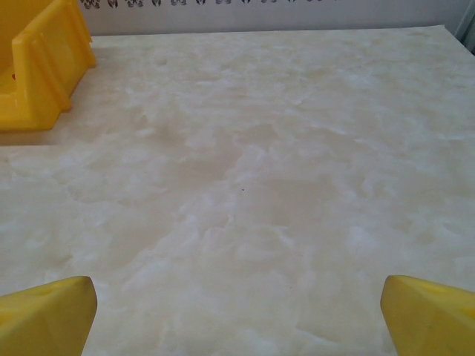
- Image vertical correction to aim the fingers at the yellow bin @ (47, 55): up
- the yellow bin @ (47, 55) lateral side relative to the gripper: left
- remaining stroke from fingertips to the yellow bin @ (47, 55) (inches): 8.5
